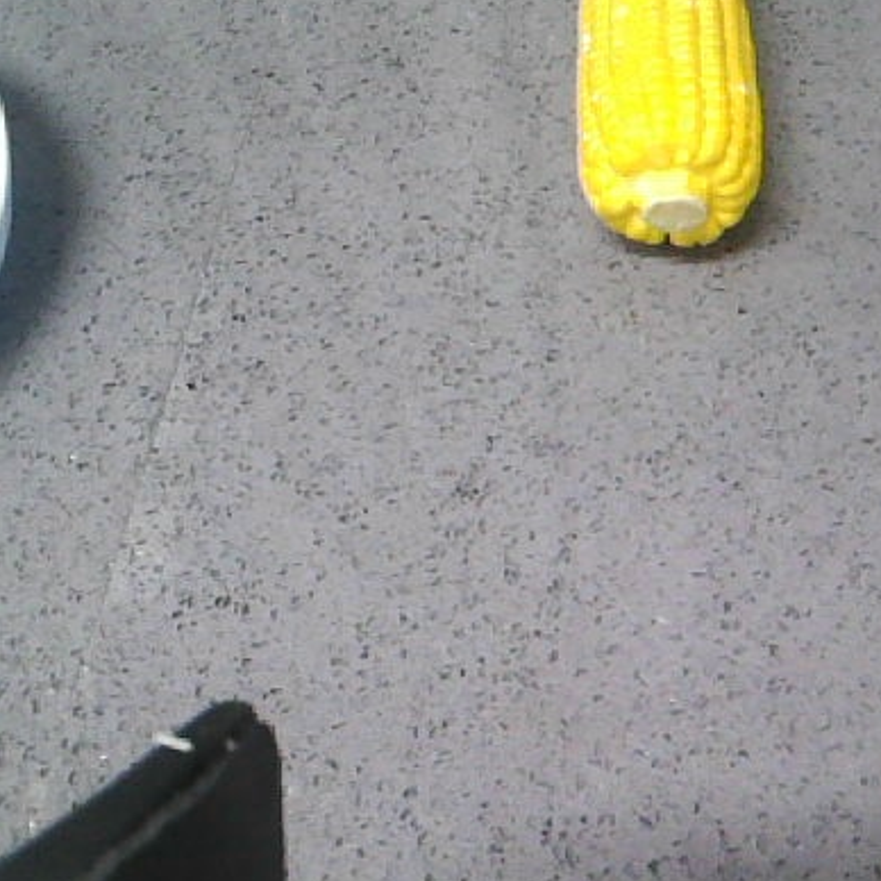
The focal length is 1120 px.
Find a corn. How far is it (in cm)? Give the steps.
Location: (668, 53)
Endpoints: (577, 97), (759, 97)
Apparent size = 759 - 577 = 182 px
True size: about 5.0 cm
Distance = focal length * true size / apparent size = 1120 * 5.0 / 182 = 30.8 cm
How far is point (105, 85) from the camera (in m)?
0.363
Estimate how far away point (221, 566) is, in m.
0.275
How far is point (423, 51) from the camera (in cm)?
37.0
